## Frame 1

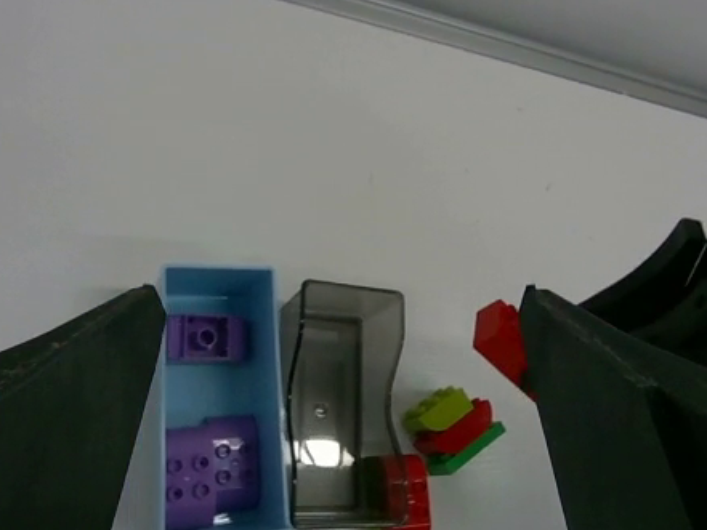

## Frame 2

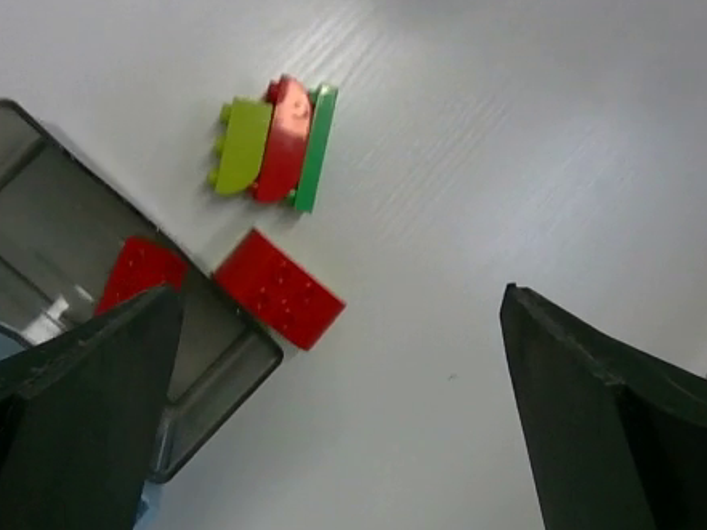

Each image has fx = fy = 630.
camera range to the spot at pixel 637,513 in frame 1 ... 8.9 cm
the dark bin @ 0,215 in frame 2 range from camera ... 31.3 cm
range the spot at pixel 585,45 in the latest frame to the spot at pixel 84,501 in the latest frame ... 35.4 cm
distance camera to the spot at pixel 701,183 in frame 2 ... 38.4 cm
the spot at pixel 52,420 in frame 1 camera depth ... 10.2 cm
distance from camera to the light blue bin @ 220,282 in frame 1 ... 44.2 cm
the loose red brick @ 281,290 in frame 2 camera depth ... 30.6 cm
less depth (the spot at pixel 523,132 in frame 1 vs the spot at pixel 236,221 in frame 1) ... The spot at pixel 236,221 in frame 1
